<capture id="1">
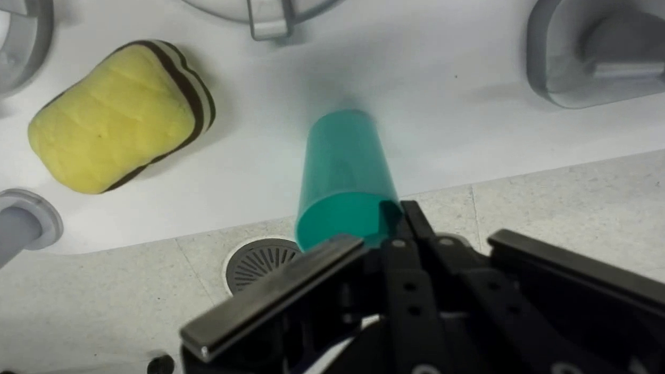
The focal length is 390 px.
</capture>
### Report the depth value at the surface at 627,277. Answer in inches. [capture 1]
The depth is 3.8 inches.

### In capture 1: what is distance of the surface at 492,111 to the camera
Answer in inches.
Roughly 8.3 inches.

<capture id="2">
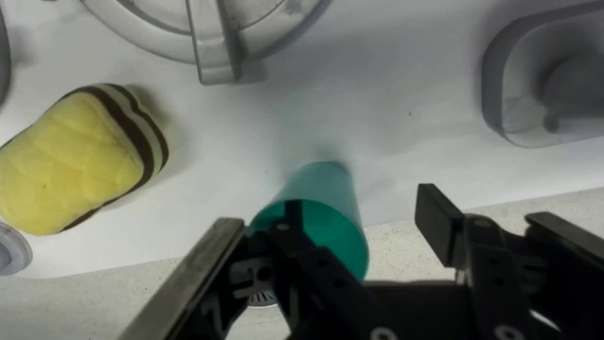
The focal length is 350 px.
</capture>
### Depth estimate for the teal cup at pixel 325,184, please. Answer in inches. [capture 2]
It's 6.3 inches away.

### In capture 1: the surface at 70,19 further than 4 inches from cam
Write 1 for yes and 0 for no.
1

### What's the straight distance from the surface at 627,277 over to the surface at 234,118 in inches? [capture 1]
Around 7.5 inches, point to point.

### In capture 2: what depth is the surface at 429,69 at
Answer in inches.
I'd say 6.7 inches.

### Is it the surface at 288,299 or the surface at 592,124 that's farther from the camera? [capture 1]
The surface at 592,124, I'd say.

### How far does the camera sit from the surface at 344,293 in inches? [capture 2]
That's 3.1 inches.

